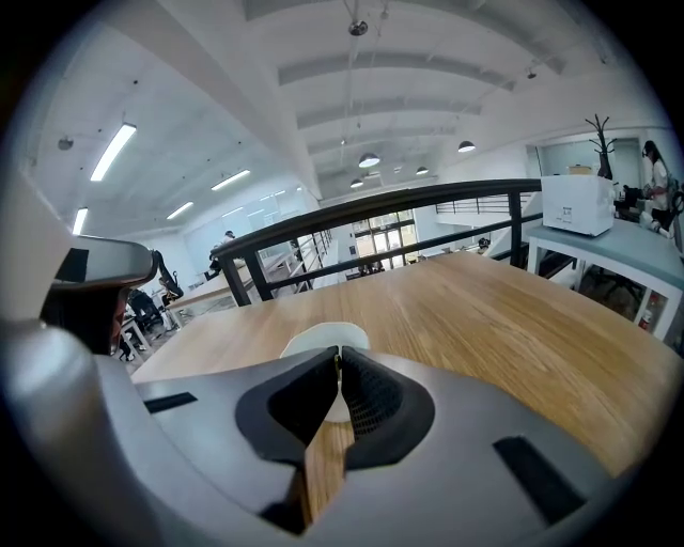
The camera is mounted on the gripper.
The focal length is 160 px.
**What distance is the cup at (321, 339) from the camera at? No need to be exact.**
Around 19 centimeters.

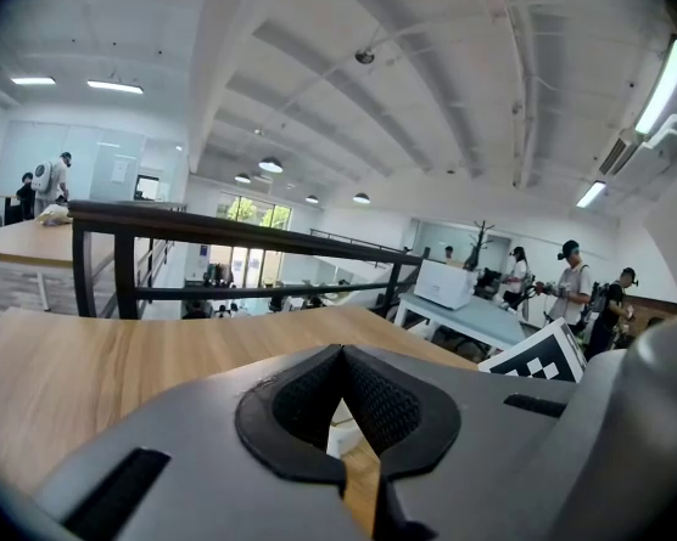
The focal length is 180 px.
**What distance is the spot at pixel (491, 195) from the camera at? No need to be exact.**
Around 378 centimeters.

